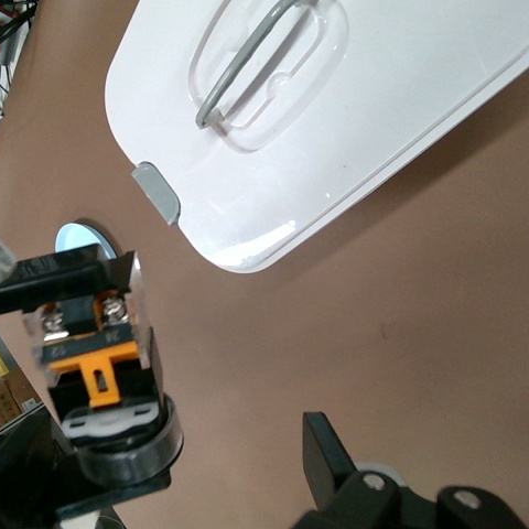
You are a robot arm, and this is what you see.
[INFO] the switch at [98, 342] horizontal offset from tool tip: 2.4 cm to the left.
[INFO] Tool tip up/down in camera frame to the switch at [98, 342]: Up.
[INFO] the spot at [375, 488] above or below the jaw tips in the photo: Below.
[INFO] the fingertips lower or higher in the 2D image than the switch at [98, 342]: Lower.
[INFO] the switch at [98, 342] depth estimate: 13.7 cm.
